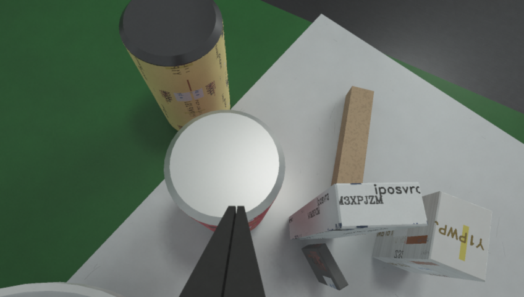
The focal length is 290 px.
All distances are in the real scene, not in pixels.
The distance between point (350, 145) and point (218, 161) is 16 centimeters.
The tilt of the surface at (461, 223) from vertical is 90 deg.
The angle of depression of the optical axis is 70 deg.
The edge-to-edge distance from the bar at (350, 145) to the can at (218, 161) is 6 centimeters.
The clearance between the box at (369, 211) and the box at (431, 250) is 4 centimeters.
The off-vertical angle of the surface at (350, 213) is 90 deg.
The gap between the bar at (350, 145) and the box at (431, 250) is 3 centimeters.
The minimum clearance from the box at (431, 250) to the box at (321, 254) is 5 centimeters.
